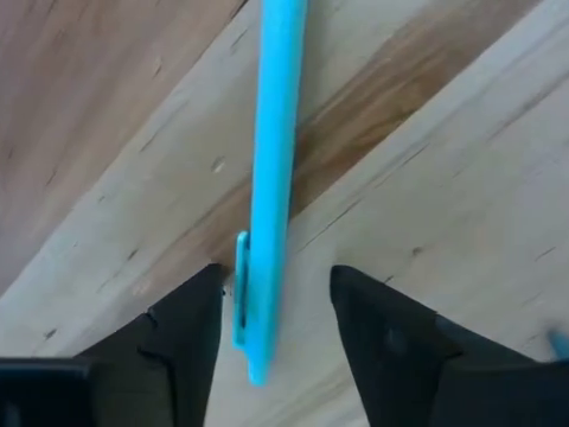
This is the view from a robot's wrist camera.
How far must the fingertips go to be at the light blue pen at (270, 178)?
Around 40mm, I'd say.
